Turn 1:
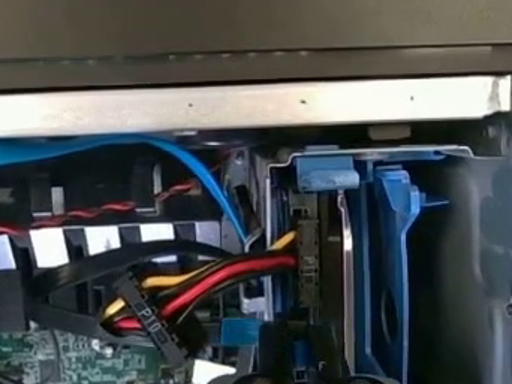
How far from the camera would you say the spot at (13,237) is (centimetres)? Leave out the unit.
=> 22.0
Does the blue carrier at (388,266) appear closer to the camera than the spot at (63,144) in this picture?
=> No
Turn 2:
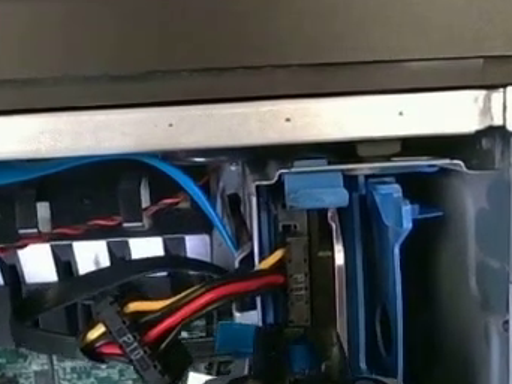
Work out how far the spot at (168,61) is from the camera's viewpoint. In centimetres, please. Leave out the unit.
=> 14.0
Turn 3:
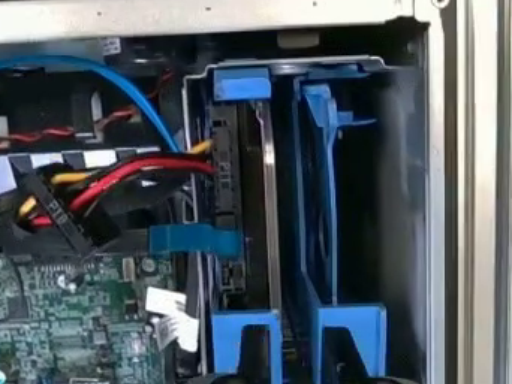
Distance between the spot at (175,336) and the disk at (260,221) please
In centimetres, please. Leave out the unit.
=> 10.9
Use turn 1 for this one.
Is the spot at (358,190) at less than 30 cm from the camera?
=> Yes
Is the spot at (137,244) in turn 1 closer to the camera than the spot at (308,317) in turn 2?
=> No
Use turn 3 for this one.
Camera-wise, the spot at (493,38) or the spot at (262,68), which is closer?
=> spot at (262,68)
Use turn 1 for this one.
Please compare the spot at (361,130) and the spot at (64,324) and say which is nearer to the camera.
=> spot at (361,130)
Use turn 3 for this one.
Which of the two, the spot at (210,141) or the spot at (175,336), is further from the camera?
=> spot at (175,336)
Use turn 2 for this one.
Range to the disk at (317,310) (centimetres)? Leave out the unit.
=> 17.3
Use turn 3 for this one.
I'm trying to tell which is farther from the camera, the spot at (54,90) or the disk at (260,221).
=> spot at (54,90)
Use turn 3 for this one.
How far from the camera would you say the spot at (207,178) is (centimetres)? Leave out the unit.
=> 17.8
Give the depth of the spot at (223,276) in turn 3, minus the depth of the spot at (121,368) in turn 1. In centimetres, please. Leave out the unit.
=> -12.7
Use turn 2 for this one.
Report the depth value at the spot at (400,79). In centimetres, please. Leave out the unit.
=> 14.5
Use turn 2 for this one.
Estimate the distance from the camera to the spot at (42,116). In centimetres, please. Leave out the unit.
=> 14.2
